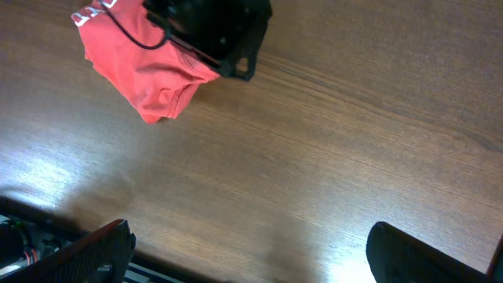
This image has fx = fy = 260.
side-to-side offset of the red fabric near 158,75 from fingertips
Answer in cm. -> left: 12 cm
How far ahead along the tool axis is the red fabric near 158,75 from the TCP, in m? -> approx. 0.27 m
